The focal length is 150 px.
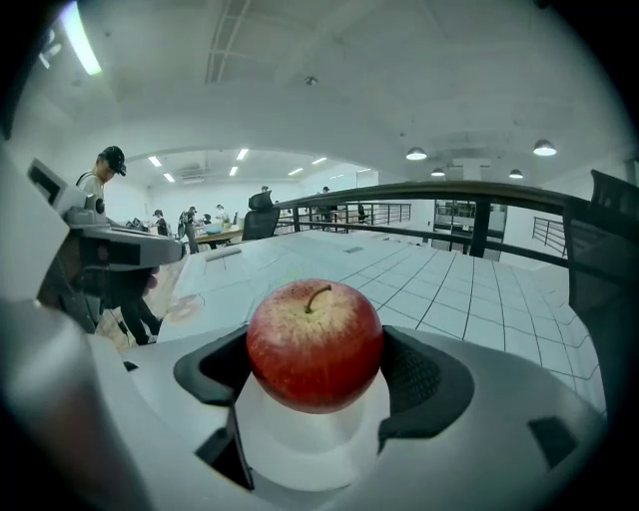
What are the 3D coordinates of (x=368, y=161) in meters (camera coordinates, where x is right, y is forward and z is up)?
(1.527, 4.032, 2.768)

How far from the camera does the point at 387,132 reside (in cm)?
353.6

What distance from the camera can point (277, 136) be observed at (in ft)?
8.269

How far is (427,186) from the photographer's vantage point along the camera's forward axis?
54.3 cm

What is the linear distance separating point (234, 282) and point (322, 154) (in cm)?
378.3

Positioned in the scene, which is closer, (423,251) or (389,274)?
(389,274)

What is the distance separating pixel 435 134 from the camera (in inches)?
118.15

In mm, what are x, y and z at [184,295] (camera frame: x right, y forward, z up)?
(-331, 293, -107)

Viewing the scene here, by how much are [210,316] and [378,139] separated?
547.0cm

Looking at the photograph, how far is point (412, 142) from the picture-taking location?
3686 millimetres

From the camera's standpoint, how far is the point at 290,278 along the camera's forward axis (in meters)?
0.367

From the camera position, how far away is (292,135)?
2657 mm

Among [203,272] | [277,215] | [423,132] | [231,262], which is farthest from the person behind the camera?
[423,132]

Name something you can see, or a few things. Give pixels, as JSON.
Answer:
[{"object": "apple", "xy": [315, 343]}]

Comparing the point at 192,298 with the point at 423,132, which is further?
the point at 423,132

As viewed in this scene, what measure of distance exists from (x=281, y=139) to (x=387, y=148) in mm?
3630

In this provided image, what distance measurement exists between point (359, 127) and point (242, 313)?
189.58 inches

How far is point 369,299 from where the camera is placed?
0.261 metres
